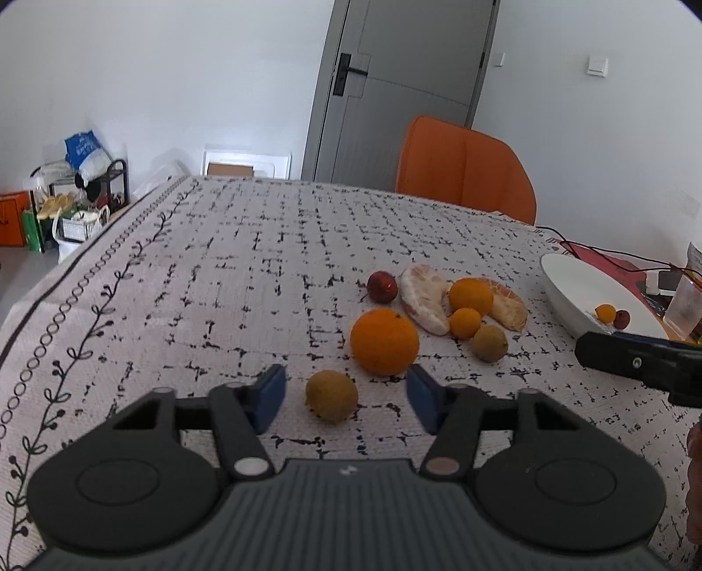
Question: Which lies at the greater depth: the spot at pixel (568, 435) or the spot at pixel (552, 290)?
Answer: The spot at pixel (552, 290), by depth.

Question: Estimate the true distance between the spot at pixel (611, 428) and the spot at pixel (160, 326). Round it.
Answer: Looks like 34 cm.

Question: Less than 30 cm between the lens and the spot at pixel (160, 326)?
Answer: yes

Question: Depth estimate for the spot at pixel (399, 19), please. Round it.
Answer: Estimated at 122 cm.

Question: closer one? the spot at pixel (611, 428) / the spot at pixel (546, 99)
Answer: Should be the spot at pixel (611, 428).

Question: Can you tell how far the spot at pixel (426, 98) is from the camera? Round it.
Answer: The spot at pixel (426, 98) sits about 150 cm away.

